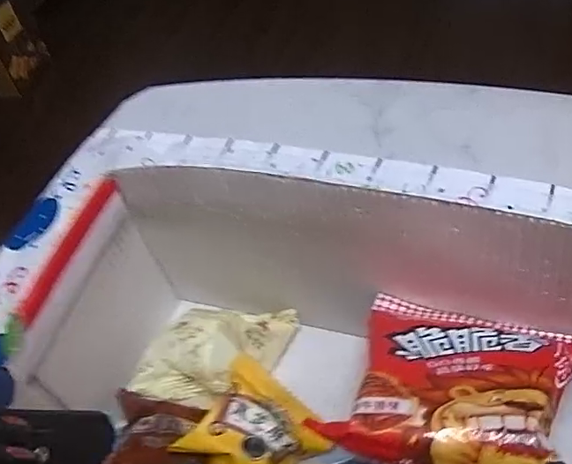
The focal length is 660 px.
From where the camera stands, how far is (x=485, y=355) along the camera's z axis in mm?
241

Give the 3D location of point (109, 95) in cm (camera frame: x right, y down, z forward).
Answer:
(-55.5, -43.1, 197.9)

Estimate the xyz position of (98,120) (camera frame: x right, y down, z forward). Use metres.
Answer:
(-0.563, -0.341, 1.904)

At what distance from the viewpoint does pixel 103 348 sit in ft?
1.081

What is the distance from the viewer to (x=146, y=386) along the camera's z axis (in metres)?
0.300

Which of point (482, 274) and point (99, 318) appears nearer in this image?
point (482, 274)

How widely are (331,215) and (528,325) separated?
0.102 meters

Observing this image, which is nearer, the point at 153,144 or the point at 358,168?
the point at 358,168

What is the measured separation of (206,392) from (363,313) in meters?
0.088

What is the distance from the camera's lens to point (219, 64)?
1.930 meters

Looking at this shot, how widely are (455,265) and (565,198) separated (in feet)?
0.478

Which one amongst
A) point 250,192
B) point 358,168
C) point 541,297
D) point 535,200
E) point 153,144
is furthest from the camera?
point 153,144

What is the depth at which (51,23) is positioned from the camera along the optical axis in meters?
2.481

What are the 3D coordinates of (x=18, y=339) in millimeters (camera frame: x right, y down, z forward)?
(-120, 44, 272)

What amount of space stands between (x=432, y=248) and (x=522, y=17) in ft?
5.708

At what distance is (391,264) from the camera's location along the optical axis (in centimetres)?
29.3

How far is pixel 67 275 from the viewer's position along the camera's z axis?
29.8 centimetres

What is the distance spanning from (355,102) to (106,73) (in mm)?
1774

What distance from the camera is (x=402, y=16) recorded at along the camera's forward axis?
189.2 centimetres

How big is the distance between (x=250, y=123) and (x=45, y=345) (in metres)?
0.258

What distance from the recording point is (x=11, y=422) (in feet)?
0.521

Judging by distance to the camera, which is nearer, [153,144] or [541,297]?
[541,297]

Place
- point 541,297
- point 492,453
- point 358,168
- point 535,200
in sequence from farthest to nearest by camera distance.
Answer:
point 358,168 > point 535,200 > point 541,297 > point 492,453
